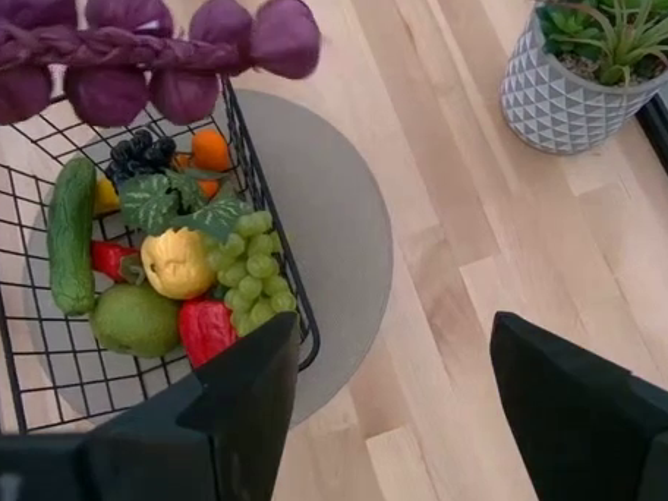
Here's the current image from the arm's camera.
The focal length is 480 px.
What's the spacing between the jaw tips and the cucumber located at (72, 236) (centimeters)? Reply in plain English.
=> From the fingertips, the distance to the cucumber located at (72, 236) comes to 39.0cm.
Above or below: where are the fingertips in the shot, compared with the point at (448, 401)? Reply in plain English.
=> In the shot, the fingertips are above the point at (448, 401).
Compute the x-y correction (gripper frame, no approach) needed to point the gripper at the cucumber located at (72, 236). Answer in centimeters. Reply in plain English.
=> In the gripper frame, pointing the fingers straight at the cucumber located at (72, 236) calls for a shift of 25.3cm to the left and 8.0cm down.
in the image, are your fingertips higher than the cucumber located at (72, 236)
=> No.
